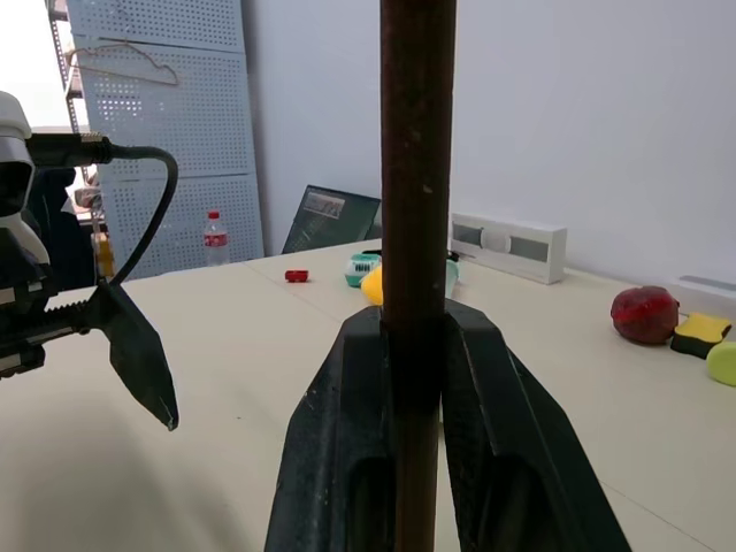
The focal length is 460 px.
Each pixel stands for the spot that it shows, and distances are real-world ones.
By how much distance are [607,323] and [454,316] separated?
0.509m

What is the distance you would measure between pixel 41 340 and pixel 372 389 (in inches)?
8.26

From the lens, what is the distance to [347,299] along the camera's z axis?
60.6cm

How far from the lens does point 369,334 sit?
0.254ft

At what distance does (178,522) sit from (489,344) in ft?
0.803

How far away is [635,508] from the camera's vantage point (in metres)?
0.257

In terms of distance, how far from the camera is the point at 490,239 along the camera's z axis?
2.363 feet

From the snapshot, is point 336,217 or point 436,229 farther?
point 336,217

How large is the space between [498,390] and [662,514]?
10.54 inches

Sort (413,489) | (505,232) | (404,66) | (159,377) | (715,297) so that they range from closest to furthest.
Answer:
(404,66), (413,489), (159,377), (715,297), (505,232)

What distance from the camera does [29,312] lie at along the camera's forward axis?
205 millimetres

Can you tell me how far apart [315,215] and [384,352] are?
4.129ft

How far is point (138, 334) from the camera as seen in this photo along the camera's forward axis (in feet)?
0.614

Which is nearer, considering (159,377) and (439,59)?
(439,59)

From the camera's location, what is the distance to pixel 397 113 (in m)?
0.073

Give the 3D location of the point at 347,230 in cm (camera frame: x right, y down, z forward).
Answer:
(-3.7, -11.8, 115.0)

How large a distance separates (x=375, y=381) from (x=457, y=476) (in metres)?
0.022

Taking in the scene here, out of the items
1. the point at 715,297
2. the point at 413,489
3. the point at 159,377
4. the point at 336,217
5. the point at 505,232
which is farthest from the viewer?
the point at 336,217

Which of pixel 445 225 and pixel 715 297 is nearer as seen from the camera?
pixel 445 225

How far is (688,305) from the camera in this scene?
52.1cm

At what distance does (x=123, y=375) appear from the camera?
0.638 feet

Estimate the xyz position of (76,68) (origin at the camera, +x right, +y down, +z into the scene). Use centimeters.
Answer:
(-89.1, -65.2, 138.4)

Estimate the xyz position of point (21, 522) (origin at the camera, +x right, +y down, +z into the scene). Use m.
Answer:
(-0.188, 0.135, 0.245)
